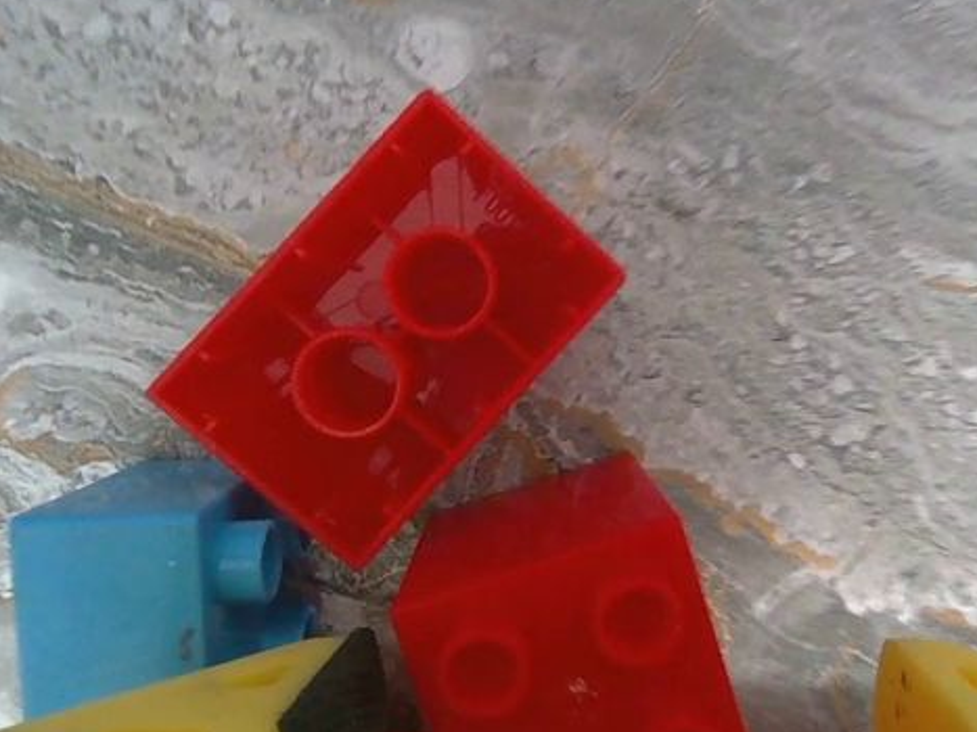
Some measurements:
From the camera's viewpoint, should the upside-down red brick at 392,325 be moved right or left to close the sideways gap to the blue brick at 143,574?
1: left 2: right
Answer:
1
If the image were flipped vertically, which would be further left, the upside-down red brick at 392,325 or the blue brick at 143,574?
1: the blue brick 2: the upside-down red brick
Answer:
1
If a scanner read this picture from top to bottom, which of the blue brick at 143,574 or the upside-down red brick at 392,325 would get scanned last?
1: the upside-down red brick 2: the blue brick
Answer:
2
